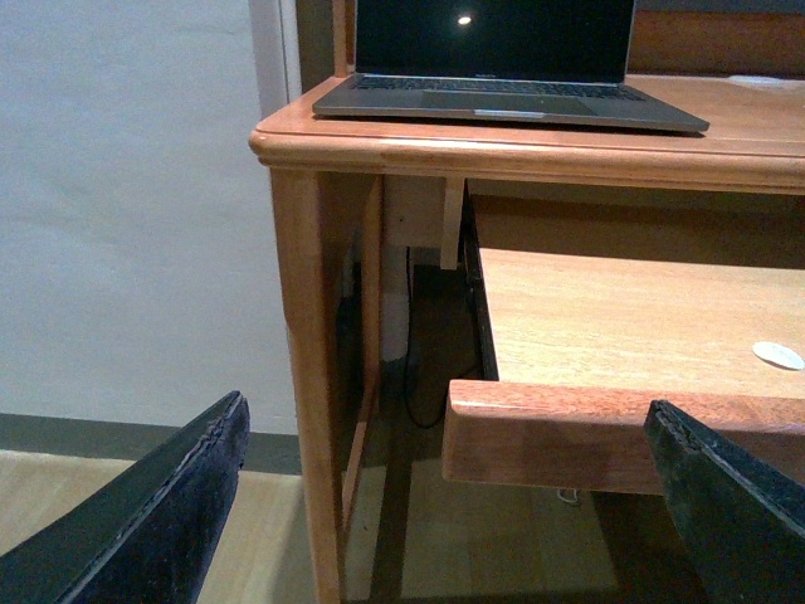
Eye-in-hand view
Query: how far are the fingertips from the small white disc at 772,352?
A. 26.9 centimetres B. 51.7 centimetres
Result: A. 26.9 centimetres
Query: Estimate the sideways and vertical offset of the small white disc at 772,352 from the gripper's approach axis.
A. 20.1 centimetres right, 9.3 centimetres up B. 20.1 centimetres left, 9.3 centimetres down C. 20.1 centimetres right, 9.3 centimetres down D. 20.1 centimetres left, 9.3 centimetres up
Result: C. 20.1 centimetres right, 9.3 centimetres down
